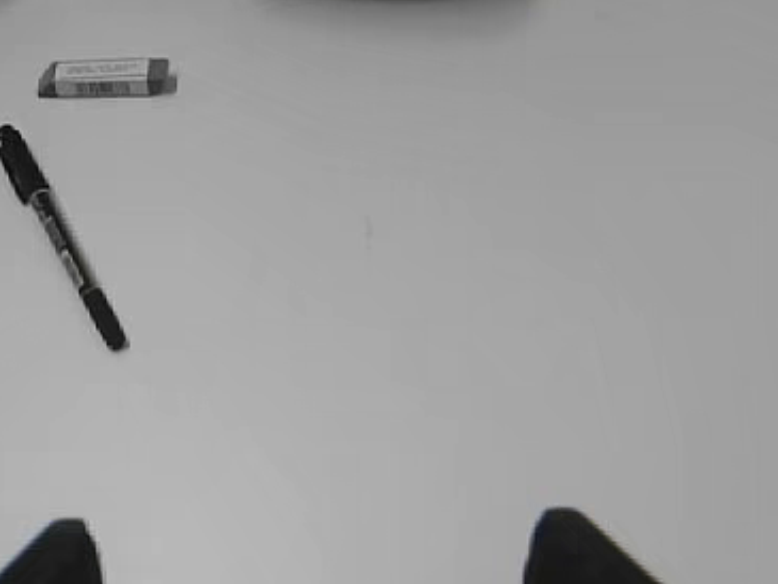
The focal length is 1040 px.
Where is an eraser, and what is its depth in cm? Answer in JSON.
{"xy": [82, 77], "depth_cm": 50.3}
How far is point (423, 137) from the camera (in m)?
0.476
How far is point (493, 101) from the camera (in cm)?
48.6
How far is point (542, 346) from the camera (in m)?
0.407
